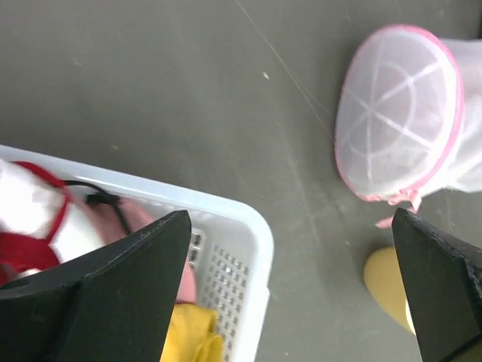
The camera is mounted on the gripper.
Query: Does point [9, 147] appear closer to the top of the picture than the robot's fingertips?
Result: yes
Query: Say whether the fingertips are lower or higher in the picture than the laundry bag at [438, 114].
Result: lower
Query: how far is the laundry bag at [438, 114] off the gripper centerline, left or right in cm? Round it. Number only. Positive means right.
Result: 12
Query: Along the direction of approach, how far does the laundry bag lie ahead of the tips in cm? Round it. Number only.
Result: 15
